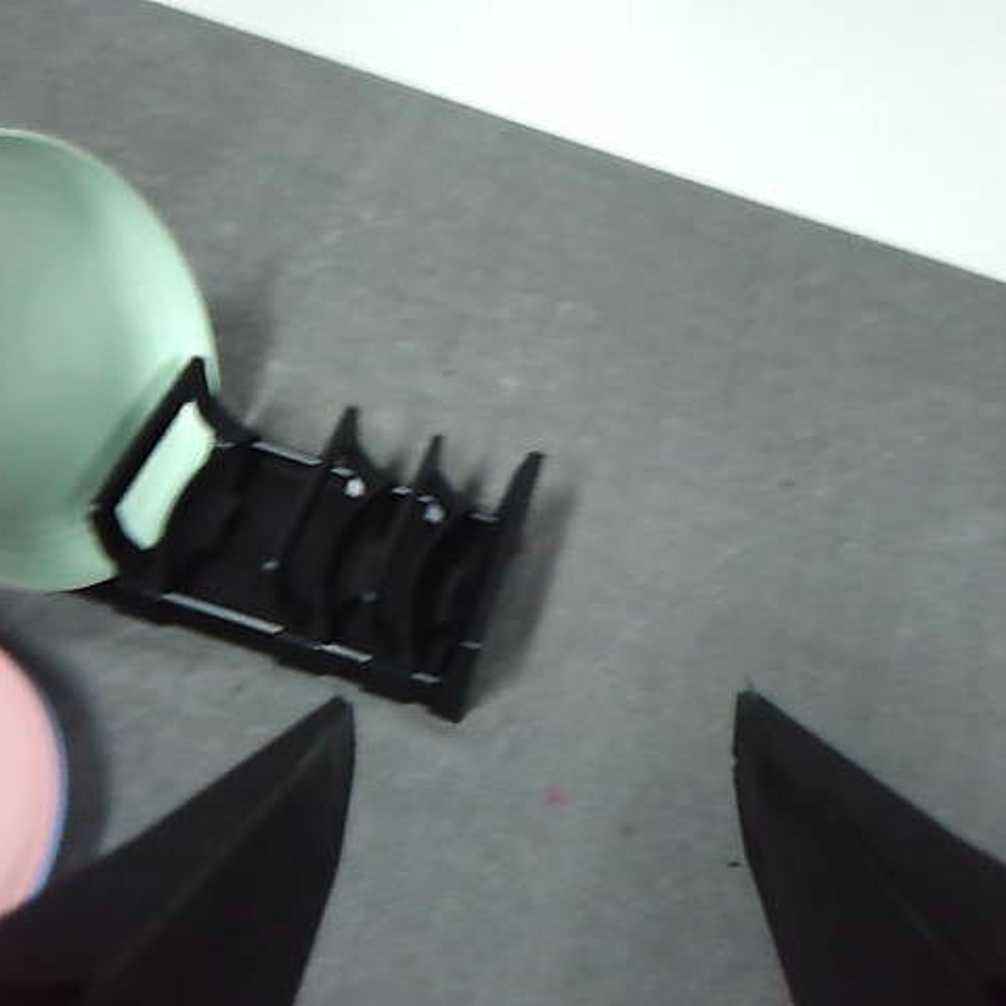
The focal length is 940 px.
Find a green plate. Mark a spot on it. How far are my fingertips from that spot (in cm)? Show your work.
Where the fingertips would meet: pixel (550, 726), depth ~ 12.3 cm
Green plate: pixel (34, 315), depth ~ 43.4 cm
Ahead = object depth - fingertip depth = 43.4 - 12.3 = 31.1 cm
Right of the fingertips ~ -23.3 cm
Down from the fingertips ~ -11.4 cm
Total distance = sqrt(ahead**2 + right**2 + down**2) = sqrt(31.1**2 + (-23.3)**2 + (-11.4)**2) = 40.5 cm
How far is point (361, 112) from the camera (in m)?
0.74
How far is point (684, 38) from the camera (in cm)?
70.1
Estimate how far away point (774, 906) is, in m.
0.11
